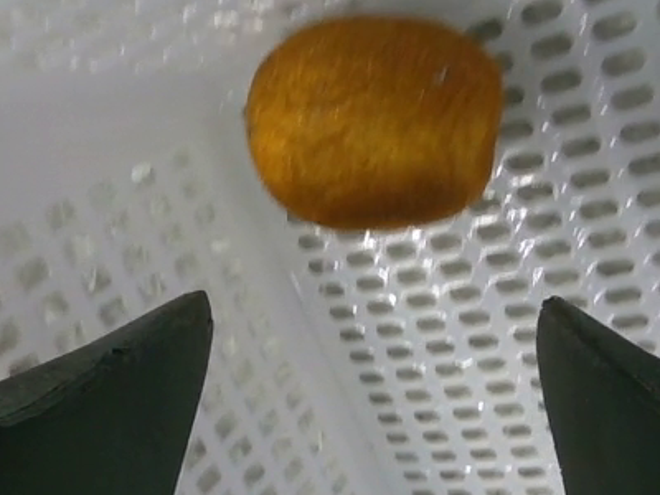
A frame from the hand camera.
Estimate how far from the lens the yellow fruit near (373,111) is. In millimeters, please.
145

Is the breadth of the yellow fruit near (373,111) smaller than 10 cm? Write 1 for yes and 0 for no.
1

